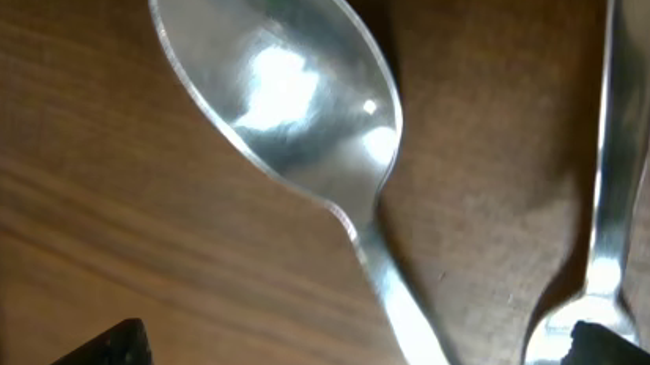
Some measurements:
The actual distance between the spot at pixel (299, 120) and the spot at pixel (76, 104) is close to 3 inches.
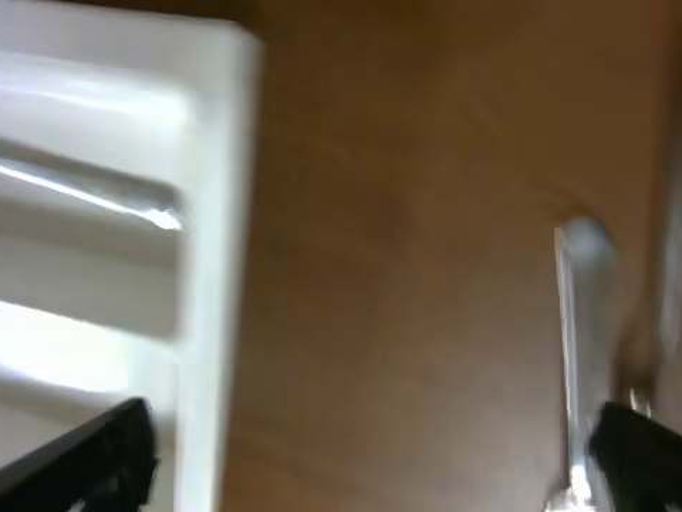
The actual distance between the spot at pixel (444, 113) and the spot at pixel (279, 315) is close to 5 inches.
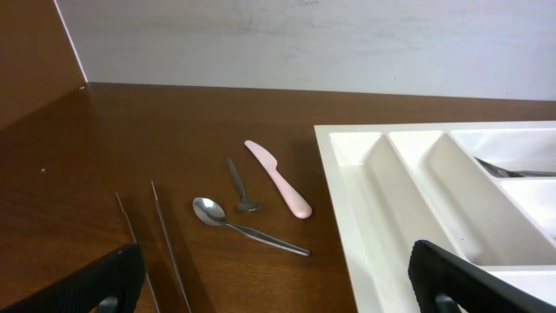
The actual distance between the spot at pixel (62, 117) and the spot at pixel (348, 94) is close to 22 inches.
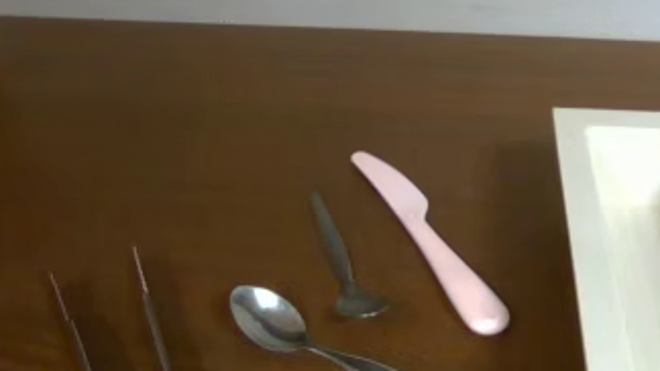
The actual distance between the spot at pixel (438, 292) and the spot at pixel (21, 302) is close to 9 inches.
